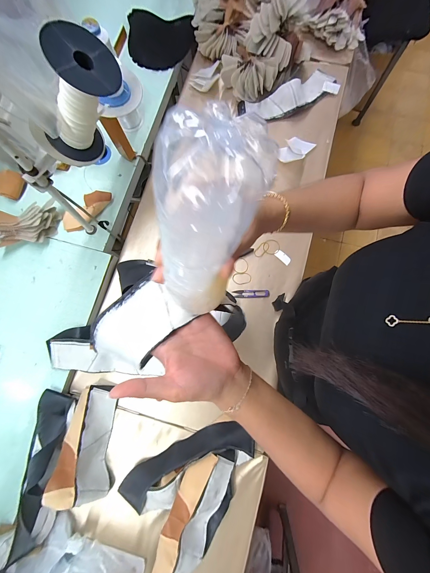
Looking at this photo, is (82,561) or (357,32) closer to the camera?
(82,561)

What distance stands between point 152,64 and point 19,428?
114.3cm

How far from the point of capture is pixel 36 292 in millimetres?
645

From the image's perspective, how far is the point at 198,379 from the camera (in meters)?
0.230

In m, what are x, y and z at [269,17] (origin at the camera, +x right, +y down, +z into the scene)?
(0.149, -0.735, 0.645)

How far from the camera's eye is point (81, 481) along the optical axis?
51.3cm

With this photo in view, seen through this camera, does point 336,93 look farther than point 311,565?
No

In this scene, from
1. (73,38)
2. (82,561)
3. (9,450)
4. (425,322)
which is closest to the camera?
(425,322)

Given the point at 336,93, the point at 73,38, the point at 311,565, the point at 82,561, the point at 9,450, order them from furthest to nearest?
1. the point at 311,565
2. the point at 336,93
3. the point at 9,450
4. the point at 82,561
5. the point at 73,38

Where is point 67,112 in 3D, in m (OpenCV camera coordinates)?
(-0.237, -0.280, 0.380)

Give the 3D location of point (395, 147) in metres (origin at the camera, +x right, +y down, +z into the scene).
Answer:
(1.260, -0.963, 1.638)

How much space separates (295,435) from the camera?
276mm

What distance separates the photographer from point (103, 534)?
0.543m

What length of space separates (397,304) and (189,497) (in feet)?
1.911

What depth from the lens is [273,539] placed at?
3.580 feet

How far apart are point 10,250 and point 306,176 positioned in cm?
91.4

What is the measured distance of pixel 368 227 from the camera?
0.349 meters

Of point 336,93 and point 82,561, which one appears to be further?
point 336,93

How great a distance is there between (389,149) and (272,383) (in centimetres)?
189.8

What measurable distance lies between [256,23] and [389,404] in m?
0.948

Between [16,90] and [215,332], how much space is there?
1.455 feet

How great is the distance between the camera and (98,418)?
0.568m

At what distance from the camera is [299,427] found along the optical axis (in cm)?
28.3
